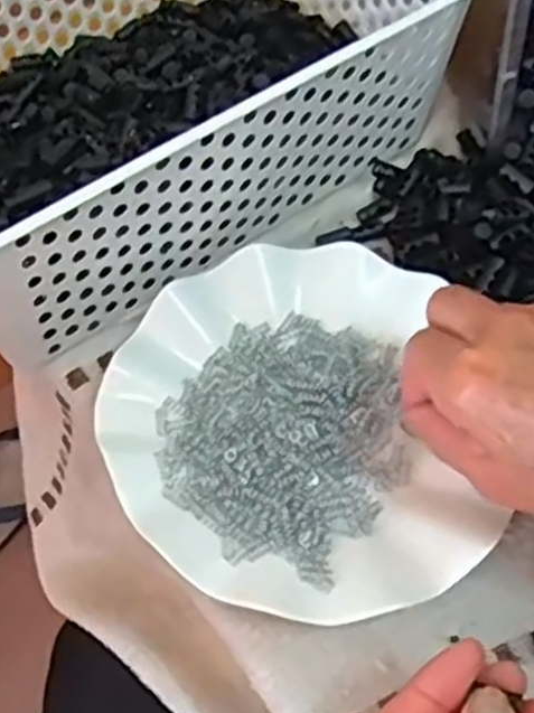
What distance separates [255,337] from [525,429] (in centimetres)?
14.9

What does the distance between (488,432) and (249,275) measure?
0.516 ft

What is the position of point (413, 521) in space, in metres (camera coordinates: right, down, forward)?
(0.063, 0.072, 0.385)

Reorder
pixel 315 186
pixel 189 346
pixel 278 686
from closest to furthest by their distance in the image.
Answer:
pixel 278 686
pixel 189 346
pixel 315 186

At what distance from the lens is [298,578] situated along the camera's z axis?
36.2cm

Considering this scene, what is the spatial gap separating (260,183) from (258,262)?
4.0 cm

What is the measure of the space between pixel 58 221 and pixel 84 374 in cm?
9.9

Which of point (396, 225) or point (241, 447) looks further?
point (396, 225)

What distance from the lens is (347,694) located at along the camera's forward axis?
0.353 m

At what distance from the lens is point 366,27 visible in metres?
0.517

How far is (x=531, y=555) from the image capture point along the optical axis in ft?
1.271

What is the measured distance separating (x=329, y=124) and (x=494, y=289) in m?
0.111

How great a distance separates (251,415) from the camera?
40.6cm

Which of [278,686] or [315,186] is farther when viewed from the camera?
[315,186]

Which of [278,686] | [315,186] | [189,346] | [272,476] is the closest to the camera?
[278,686]

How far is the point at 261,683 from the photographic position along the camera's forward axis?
1.174 ft

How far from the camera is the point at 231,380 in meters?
0.419

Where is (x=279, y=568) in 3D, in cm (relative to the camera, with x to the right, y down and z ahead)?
(0.5, 8.8, 36.4)

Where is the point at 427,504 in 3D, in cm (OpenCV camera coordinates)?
(7.0, 6.5, 38.9)

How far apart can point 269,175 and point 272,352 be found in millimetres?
86

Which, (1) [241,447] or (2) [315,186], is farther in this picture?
(2) [315,186]

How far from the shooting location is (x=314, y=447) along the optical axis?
1.310 ft

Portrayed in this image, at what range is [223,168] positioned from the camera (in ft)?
1.301
